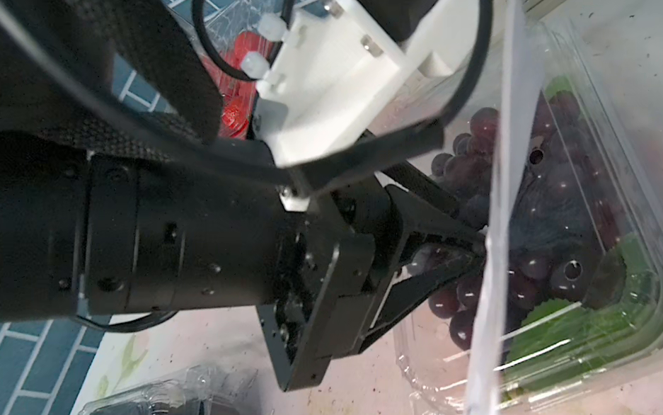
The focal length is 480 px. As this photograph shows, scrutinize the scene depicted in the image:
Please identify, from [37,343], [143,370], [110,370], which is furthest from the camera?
[37,343]

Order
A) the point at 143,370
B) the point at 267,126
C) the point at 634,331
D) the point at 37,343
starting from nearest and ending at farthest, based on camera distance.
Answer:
the point at 267,126
the point at 634,331
the point at 143,370
the point at 37,343

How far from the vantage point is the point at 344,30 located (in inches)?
5.45

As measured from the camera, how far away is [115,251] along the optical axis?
16.2 cm

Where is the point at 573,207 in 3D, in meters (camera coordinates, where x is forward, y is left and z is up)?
(0.208, -0.116, 0.000)

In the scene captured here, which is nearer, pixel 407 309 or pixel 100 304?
pixel 100 304

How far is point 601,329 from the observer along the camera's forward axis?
0.182 metres

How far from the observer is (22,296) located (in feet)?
0.527

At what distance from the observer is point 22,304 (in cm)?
16.2

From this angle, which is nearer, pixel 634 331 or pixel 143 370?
pixel 634 331

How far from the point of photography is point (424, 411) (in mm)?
321

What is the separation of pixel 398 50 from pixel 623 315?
0.458 ft

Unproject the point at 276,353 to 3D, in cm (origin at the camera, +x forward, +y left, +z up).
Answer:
(19.1, 1.8, -5.1)

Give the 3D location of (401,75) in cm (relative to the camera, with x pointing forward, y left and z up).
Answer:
(13.8, -2.1, 3.6)

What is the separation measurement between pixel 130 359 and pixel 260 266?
54.1 centimetres

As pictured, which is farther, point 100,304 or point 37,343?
point 37,343

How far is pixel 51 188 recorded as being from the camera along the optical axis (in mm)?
155

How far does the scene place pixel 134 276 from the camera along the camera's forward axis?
0.537ft

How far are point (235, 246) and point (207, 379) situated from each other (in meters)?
0.386

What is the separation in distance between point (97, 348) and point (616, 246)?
0.765 metres

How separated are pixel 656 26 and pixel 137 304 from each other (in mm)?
350

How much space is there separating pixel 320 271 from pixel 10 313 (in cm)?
8.5

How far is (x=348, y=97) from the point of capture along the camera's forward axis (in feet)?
0.477
